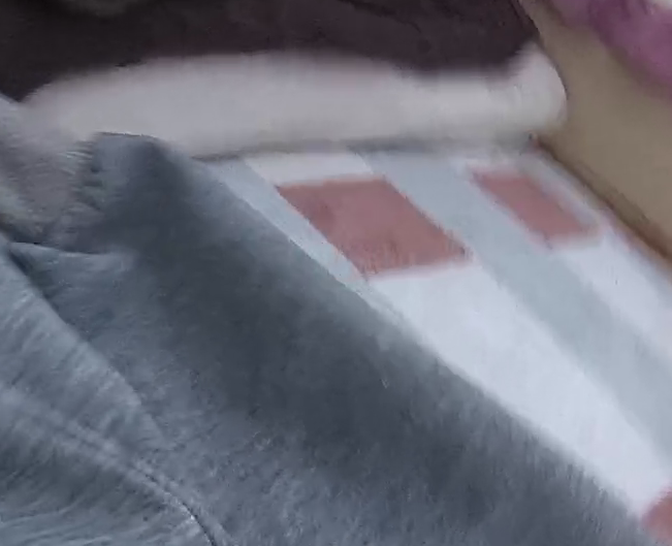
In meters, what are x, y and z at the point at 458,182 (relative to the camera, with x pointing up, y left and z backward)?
(0.050, -0.068, -0.415)

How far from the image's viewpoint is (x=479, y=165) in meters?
0.44

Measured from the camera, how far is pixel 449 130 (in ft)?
1.42

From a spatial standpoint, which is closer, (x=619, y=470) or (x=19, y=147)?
(x=19, y=147)

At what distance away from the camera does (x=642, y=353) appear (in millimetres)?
345

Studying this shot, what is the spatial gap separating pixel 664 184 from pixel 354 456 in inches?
15.15

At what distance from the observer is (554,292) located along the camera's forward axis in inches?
14.08

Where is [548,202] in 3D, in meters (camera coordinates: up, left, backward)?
(0.044, -0.125, -0.440)

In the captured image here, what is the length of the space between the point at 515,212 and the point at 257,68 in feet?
0.54

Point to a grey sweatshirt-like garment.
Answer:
[54, 358]

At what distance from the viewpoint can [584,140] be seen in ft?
1.65

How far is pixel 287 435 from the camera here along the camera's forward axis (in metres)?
0.16

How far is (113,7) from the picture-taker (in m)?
0.24

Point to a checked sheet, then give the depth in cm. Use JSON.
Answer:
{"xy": [551, 316], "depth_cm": 34.0}

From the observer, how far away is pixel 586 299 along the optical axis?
14.32 inches

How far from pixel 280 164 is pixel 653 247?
24.3 cm

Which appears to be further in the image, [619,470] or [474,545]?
[619,470]

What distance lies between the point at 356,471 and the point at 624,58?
1.329ft

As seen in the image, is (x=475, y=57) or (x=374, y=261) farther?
(x=475, y=57)
